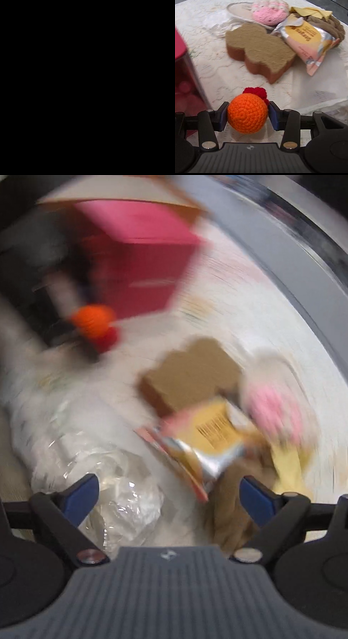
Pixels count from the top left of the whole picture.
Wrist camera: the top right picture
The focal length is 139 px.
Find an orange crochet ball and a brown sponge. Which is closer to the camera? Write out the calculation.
Orange crochet ball: at (247, 115), depth ≈ 11.8 cm
Brown sponge: at (260, 47), depth ≈ 21.7 cm
Depths: 11.8 < 21.7
Closer: orange crochet ball
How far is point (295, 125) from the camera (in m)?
0.080
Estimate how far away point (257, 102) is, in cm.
12.5
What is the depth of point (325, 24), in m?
0.232
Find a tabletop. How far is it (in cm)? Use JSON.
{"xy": [216, 66], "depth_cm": 23.2}
